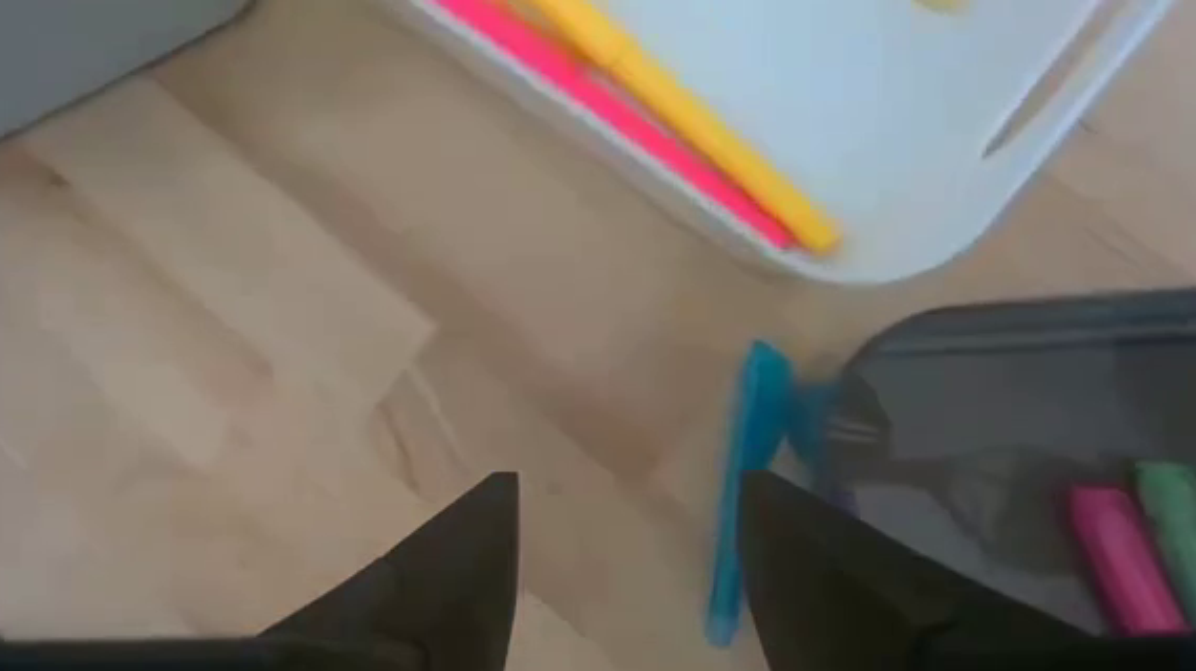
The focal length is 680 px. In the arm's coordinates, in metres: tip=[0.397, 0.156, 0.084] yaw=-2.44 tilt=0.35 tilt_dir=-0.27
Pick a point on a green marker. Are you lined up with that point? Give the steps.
Green marker: pixel (1188, 542)
Going straight down, the gripper lands at: (669, 423)
Error right in the image ~ 0.131 m
Error up in the image ~ -0.025 m
Image right, in the arm's axes = (cos(yaw), sin(yaw)) = (cos(-2.44), sin(-2.44)) = (-0.764, -0.645)
Image up, in the arm's axes = (-sin(yaw), cos(yaw)) = (0.645, -0.764)
Move = error right * image right + error up * image up = 0.131 * (-0.764, -0.645) + (-0.025) * (0.645, -0.764) = (-0.116, -0.065) m
Goal = tip + move = (0.397, 0.156) + (-0.116, -0.065) = (0.281, 0.091) m
Length of the move = sqrt((-0.116)**2 + (-0.065)**2) = 0.133 m
Lined up (within 0.02 m)? 0.133 >= 0.02, so no
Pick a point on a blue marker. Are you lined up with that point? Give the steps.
Blue marker: pixel (756, 414)
Going straight down, the gripper lands at: (669, 423)
Error right in the image ~ 0.024 m
Error up in the image ~ 0.004 m
Image right, in the arm's axes = (cos(yaw), sin(yaw)) = (cos(-2.44), sin(-2.44)) = (-0.764, -0.645)
Image up, in the arm's axes = (-sin(yaw), cos(yaw)) = (0.645, -0.764)
Move = error right * image right + error up * image up = 0.024 * (-0.764, -0.645) + 0.004 * (0.645, -0.764) = (-0.016, -0.019) m
Goal = tip + move = (0.397, 0.156) + (-0.016, -0.019) = (0.381, 0.137) m
Length of the move = sqrt((-0.016)**2 + (-0.019)**2) = 0.025 m
Lined up (within 0.02 m)? 0.025 >= 0.02, so no
